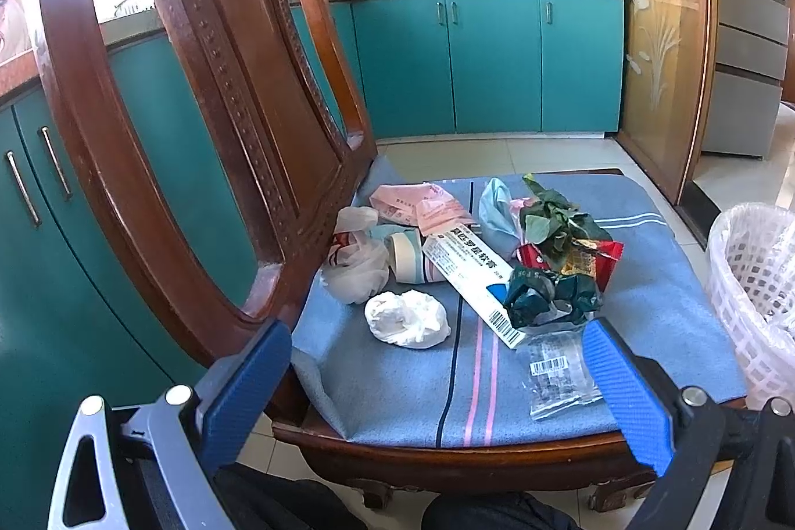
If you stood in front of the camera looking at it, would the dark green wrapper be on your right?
No.
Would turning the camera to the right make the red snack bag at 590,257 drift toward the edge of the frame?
No.
